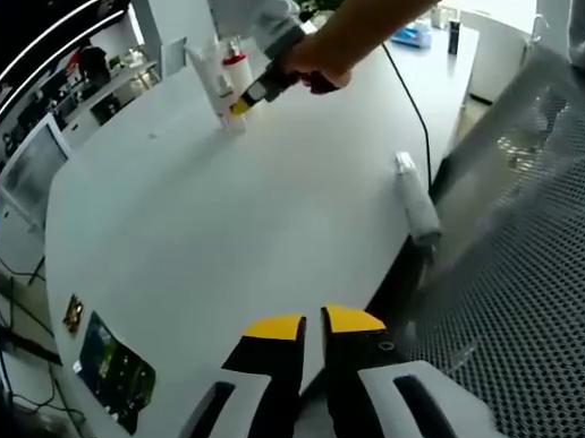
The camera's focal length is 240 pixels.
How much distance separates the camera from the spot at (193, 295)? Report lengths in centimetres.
23.9 cm
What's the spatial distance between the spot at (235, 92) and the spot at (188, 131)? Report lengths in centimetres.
15.9 cm
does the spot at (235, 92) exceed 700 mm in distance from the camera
nope
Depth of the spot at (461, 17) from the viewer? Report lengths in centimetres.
108.8 cm
